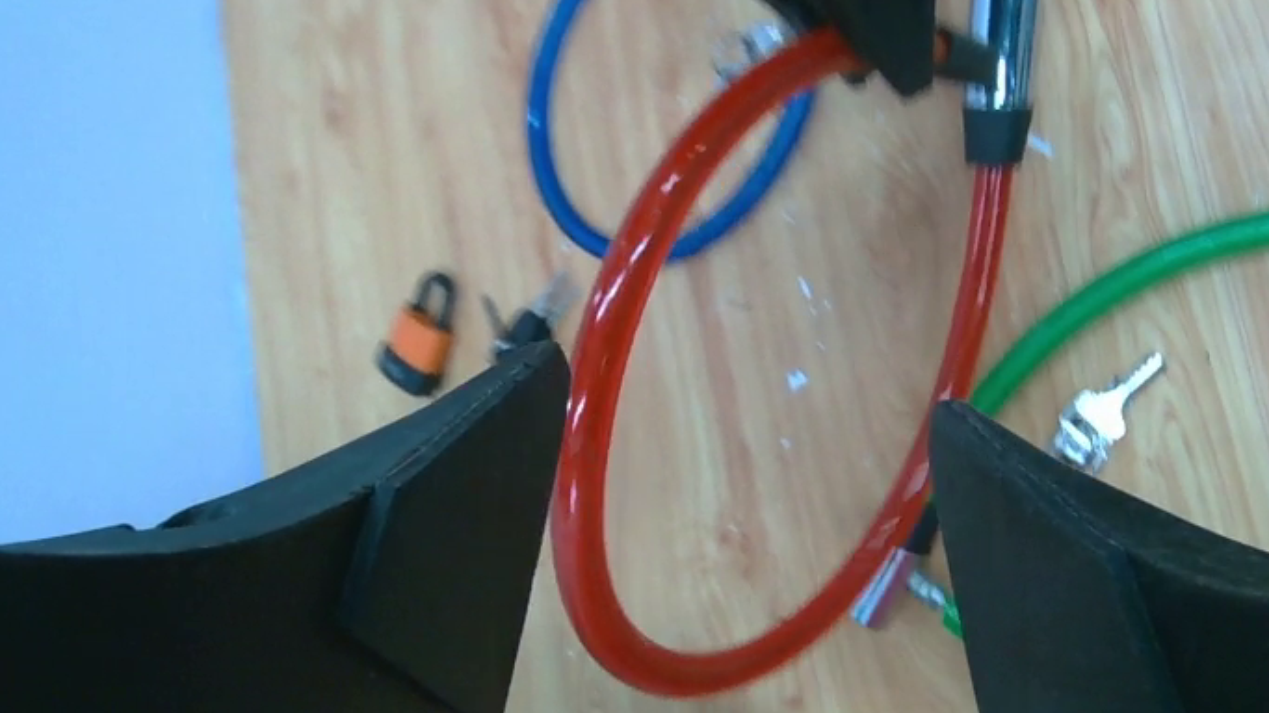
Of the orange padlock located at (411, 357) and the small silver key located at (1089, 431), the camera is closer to the small silver key.
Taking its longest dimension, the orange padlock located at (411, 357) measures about 0.070 m.
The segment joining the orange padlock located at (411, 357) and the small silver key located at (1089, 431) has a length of 0.377 m.
